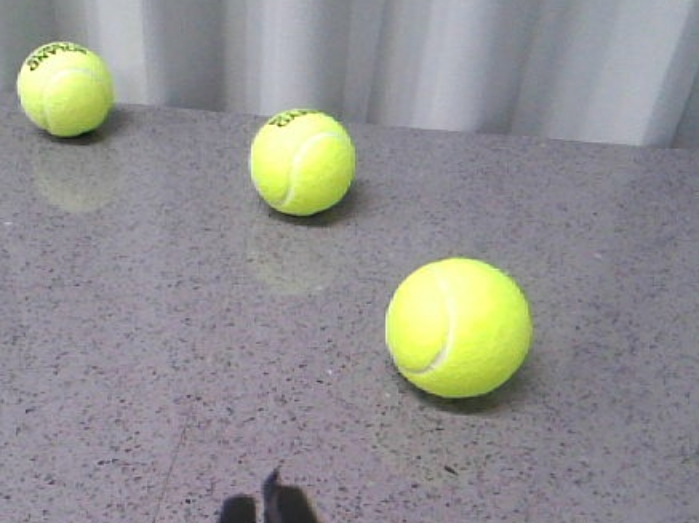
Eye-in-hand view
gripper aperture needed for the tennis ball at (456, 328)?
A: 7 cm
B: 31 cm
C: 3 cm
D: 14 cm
A
